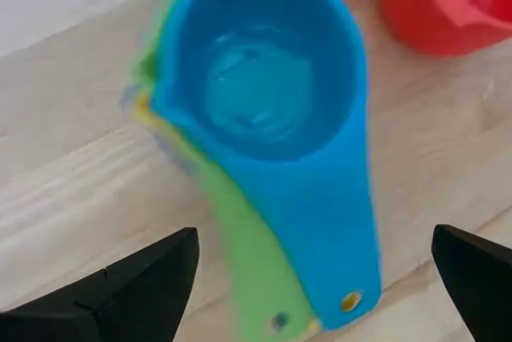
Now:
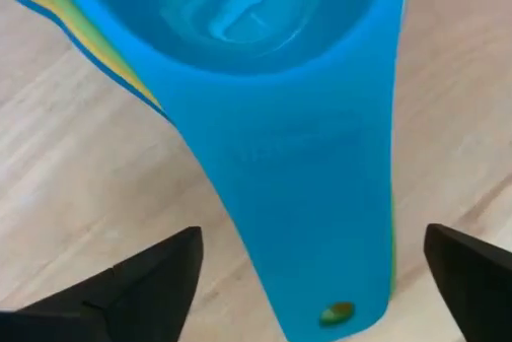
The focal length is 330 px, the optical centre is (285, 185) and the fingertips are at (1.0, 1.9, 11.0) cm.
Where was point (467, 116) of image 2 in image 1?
[423, 198]
